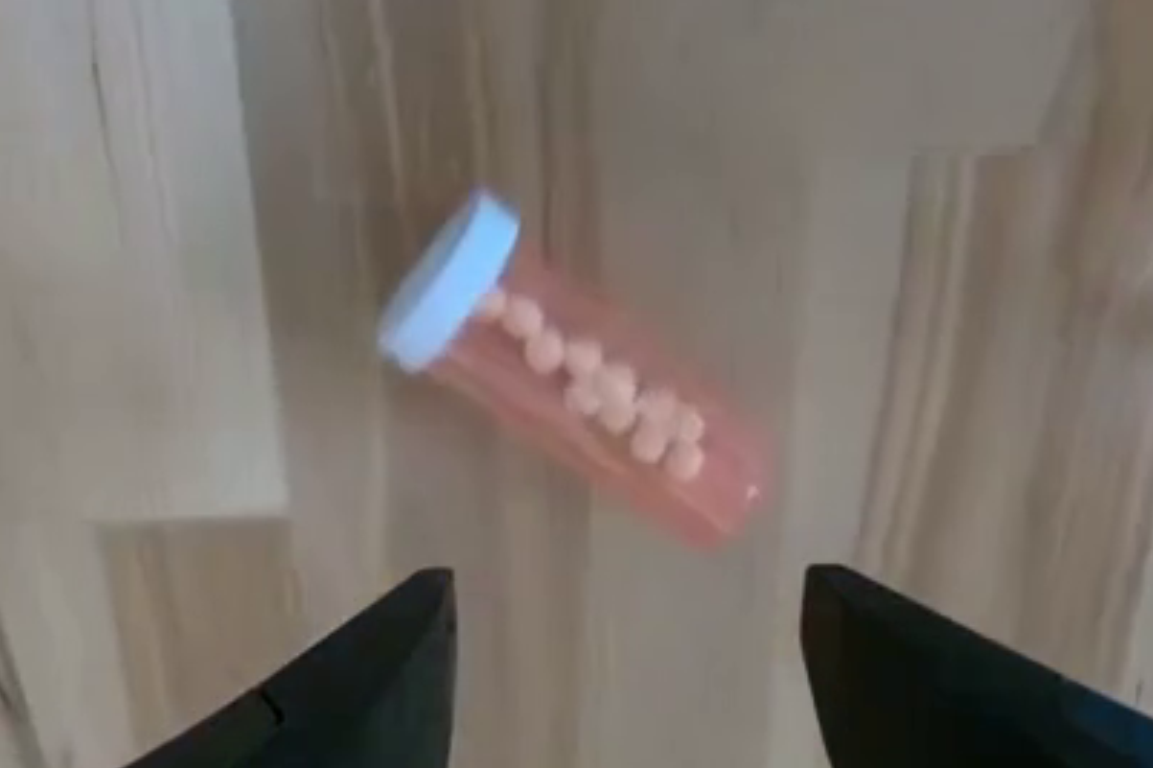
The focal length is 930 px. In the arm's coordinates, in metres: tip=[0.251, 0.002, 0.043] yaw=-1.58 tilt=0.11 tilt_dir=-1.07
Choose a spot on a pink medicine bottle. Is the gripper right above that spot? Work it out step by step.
Pink medicine bottle: at (495, 326)
Spot straight below the gripper: (585, 447)
Offset right in the picture ≈ -0.015 m
Offset up in the picture ≈ 0.022 m
Picture right, in the arm's axes = (cos(yaw), sin(yaw)) = (cos(-1.58), sin(-1.58)) = (-0.009, -1.000)
Picture up, in the arm's axes = (-sin(yaw), cos(yaw)) = (1.000, -0.009)
Move = offset right × picture right + offset up × picture up = -0.015 × (-0.009, -1.000) + 0.022 × (1.000, -0.009) = (0.022, 0.015) m
Goal = tip + move = (0.251, 0.002) + (0.022, 0.015) = (0.273, 0.017) m
Distance to move = √(0.022² + 0.015²) = 0.027 m
Lined up (within 0.02 m)? 0.027 ≥ 0.02, so no
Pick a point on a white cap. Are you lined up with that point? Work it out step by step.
White cap: at (464, 260)
Spot straight below the gripper: (585, 447)
Offset right in the picture ≈ -0.020 m
Offset up in the picture ≈ 0.036 m
Picture right, in the arm's axes = (cos(yaw), sin(yaw)) = (cos(-1.58), sin(-1.58)) = (-0.009, -1.000)
Picture up, in the arm's axes = (-sin(yaw), cos(yaw)) = (1.000, -0.009)
Move = offset right × picture right + offset up × picture up = -0.020 × (-0.009, -1.000) + 0.036 × (1.000, -0.009) = (0.036, 0.020) m
Goal = tip + move = (0.251, 0.002) + (0.036, 0.020) = (0.287, 0.022) m
Distance to move = √(0.036² + 0.020²) = 0.041 m
Lined up (within 0.02 m)? 0.041 ≥ 0.02, so no
